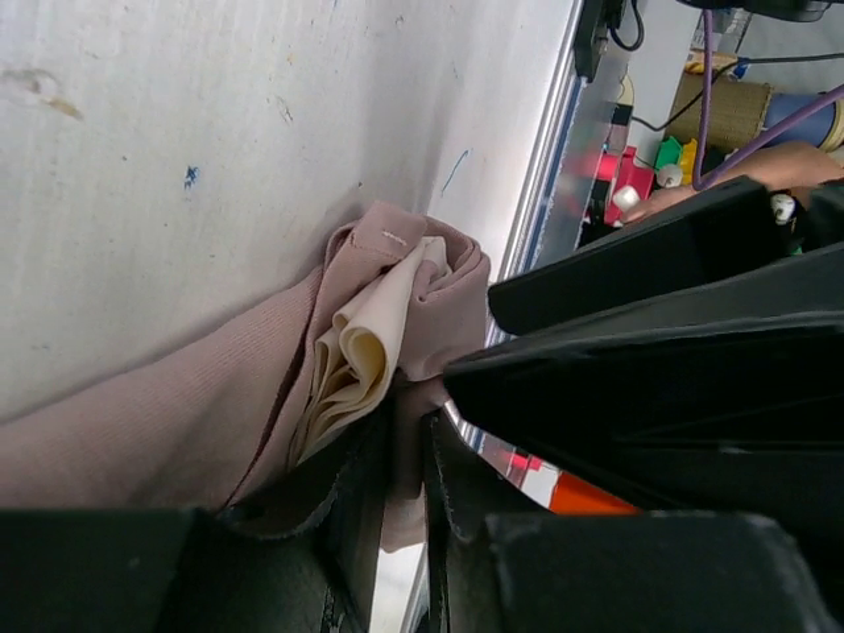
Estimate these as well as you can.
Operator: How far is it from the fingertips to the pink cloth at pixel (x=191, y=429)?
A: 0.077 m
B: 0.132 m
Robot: A
